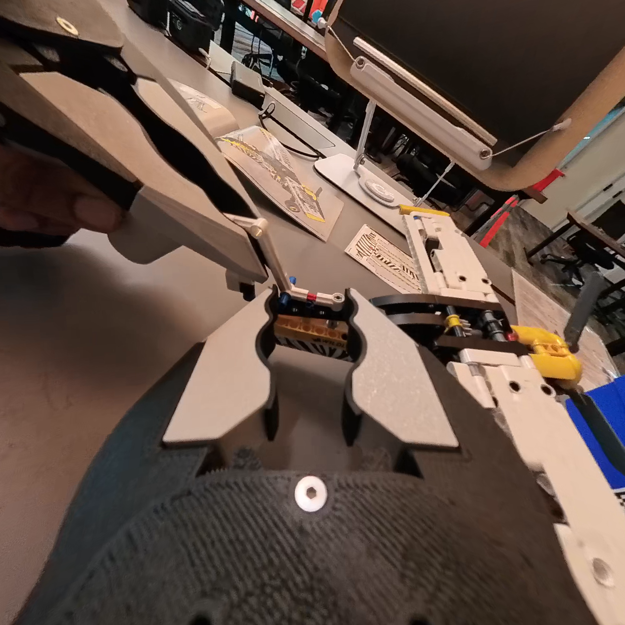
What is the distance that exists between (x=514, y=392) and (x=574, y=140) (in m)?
0.358

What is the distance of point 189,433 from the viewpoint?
6.4 centimetres

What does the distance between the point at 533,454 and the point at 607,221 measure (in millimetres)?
5391

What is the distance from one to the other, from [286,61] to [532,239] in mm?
4749

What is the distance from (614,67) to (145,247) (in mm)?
477

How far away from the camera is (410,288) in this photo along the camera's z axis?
332mm

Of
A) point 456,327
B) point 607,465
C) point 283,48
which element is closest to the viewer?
point 456,327

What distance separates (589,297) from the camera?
0.539 feet

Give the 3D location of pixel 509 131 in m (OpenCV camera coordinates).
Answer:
(0.231, -0.212, 0.308)

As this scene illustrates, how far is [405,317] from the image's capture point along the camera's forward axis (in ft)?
0.472

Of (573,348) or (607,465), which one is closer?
(573,348)

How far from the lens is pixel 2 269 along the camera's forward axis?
5.84 inches

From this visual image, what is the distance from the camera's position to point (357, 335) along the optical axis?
10.1 centimetres

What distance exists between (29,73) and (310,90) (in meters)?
2.012

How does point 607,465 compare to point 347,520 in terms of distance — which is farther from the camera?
point 607,465

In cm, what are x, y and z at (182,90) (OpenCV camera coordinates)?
(-16.6, -28.2, 33.4)

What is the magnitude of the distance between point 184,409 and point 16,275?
16.4cm

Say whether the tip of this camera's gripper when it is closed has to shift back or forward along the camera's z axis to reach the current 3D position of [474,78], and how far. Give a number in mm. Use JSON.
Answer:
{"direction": "forward", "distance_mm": 151}

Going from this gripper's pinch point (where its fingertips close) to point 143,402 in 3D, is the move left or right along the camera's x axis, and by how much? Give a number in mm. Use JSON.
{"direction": "left", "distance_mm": 46}

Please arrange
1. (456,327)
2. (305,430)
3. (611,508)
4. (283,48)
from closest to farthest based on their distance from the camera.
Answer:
1. (611,508)
2. (456,327)
3. (305,430)
4. (283,48)

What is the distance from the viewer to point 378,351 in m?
0.090

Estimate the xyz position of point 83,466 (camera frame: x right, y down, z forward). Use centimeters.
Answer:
(-10.1, 6.8, 11.6)

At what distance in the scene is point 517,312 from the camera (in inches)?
16.95

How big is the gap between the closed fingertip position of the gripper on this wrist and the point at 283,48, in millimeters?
2069

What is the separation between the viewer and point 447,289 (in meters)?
0.168

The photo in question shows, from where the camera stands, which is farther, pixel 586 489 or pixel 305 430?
pixel 305 430

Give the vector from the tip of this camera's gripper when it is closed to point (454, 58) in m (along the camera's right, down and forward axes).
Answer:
(0.164, -0.279, 0.151)
